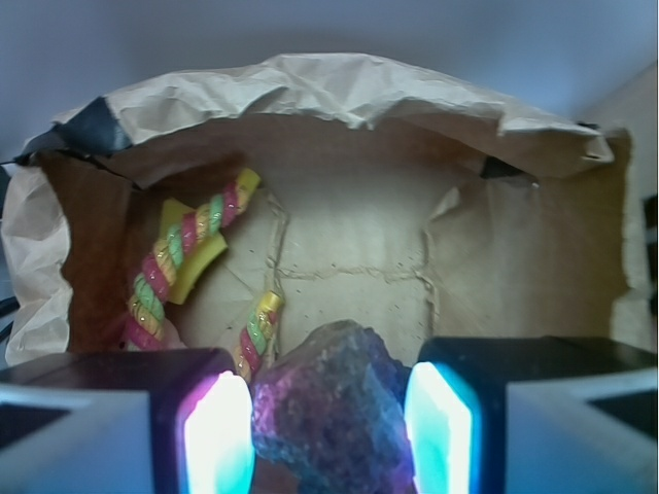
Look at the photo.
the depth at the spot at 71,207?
15.9 centimetres.
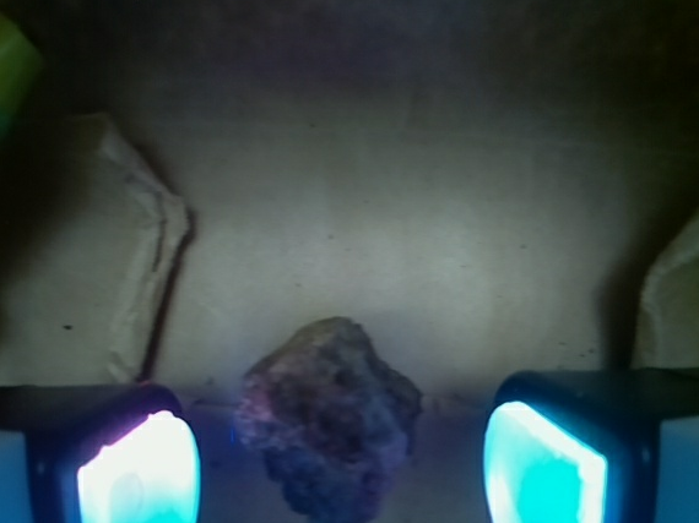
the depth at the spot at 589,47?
8.7 centimetres.
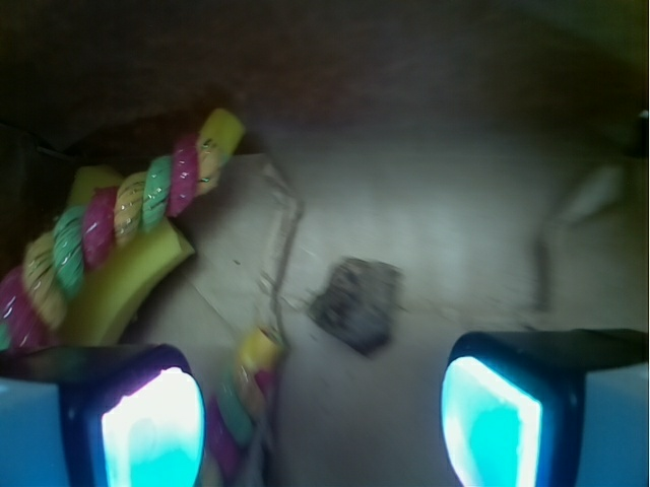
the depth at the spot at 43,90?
9.6 centimetres.
